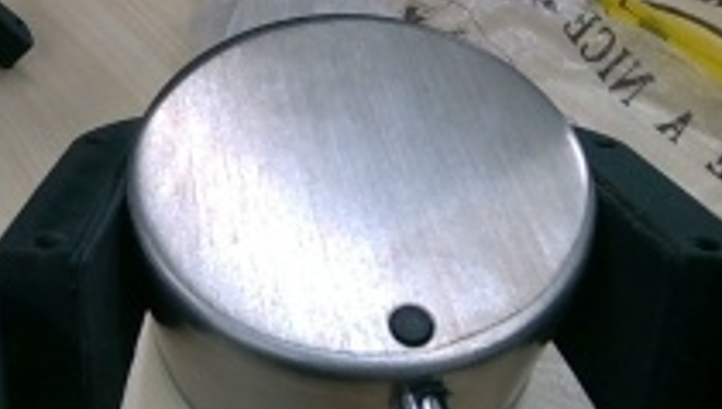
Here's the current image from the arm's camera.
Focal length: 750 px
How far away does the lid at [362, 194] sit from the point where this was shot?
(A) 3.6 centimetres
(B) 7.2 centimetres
(B) 7.2 centimetres
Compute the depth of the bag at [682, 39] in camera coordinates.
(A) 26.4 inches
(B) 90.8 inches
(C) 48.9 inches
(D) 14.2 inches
(D) 14.2 inches
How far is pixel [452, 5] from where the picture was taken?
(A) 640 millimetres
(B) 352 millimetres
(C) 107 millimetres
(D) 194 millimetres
(B) 352 millimetres
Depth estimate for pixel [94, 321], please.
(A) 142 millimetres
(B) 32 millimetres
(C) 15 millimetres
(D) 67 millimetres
(D) 67 millimetres
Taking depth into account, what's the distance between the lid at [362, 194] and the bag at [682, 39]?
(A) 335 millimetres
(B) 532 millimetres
(A) 335 millimetres
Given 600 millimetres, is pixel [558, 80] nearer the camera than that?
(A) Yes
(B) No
(A) Yes
